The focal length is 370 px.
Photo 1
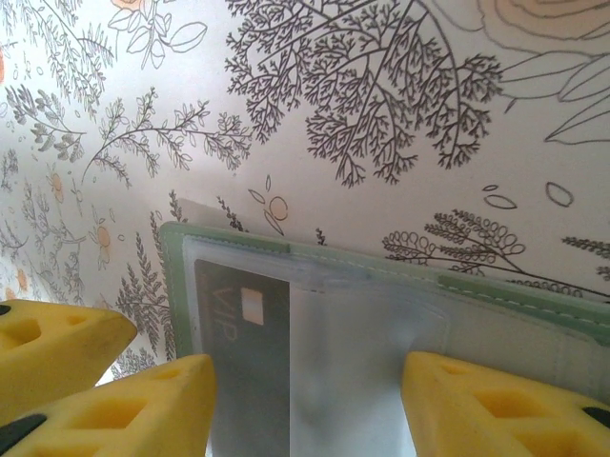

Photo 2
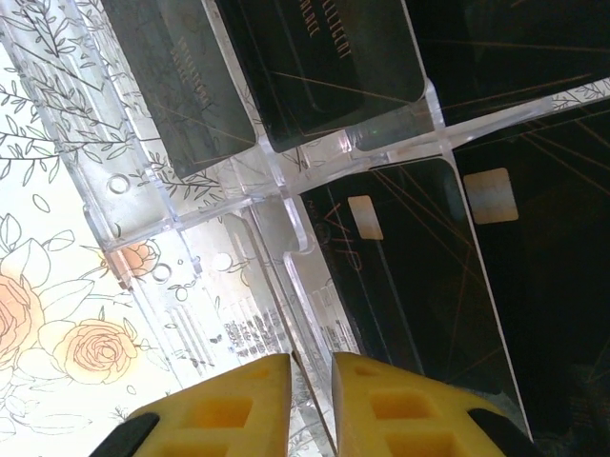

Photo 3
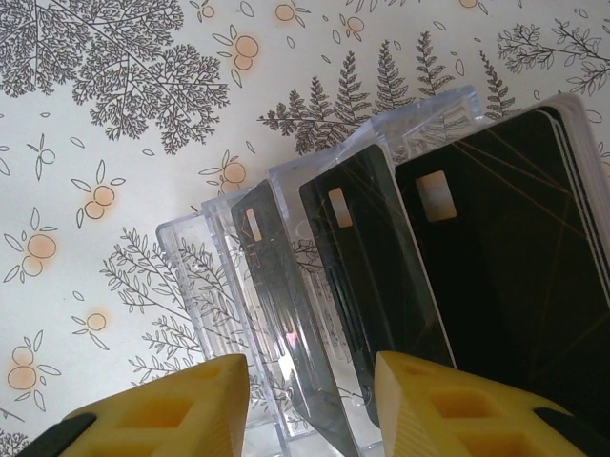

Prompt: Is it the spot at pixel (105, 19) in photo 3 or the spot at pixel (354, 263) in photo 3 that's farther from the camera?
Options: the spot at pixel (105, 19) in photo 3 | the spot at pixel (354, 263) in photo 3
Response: the spot at pixel (105, 19) in photo 3

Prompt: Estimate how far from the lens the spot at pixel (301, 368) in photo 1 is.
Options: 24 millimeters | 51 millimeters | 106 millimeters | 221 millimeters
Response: 106 millimeters

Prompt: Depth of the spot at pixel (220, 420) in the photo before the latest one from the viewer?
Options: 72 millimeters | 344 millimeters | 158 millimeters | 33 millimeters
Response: 72 millimeters

